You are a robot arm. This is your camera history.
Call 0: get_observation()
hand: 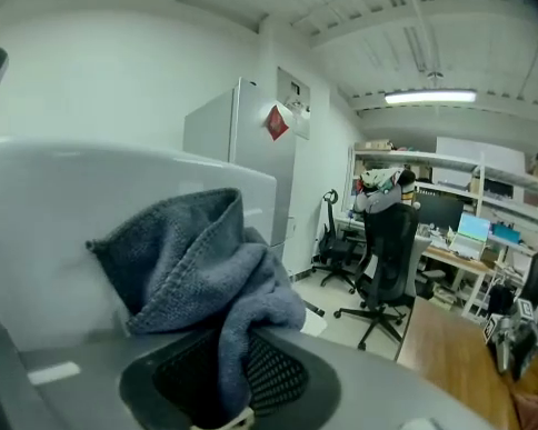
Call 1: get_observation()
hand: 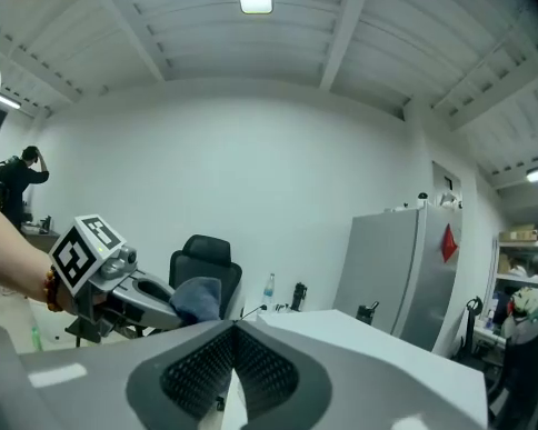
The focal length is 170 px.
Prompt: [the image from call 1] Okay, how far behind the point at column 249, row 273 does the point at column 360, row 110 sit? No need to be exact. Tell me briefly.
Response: Around 12 in, I think.

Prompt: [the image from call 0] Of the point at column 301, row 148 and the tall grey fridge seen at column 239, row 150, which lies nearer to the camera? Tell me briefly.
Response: I'd say the tall grey fridge seen at column 239, row 150.

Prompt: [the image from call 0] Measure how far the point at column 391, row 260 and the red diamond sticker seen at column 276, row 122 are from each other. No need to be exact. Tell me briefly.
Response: Approximately 44 in.

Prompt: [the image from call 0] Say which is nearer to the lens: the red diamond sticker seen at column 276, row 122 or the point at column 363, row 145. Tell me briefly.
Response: The red diamond sticker seen at column 276, row 122 is closest.

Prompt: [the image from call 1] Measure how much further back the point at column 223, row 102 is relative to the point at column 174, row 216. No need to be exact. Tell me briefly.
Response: 8 in.

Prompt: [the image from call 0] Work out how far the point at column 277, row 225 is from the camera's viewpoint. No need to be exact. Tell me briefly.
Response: The point at column 277, row 225 sits about 41 in away.

